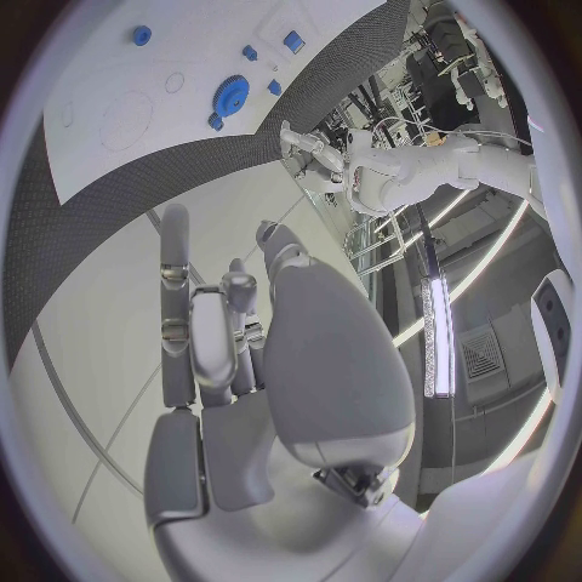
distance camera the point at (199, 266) 1132 millimeters from the camera.
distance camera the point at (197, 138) 215 millimeters from the camera.
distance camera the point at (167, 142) 169 millimeters from the camera.
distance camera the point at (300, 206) 1384 millimeters from the camera.
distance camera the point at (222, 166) 380 millimeters from the camera.
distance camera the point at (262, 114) 285 millimeters from the camera.
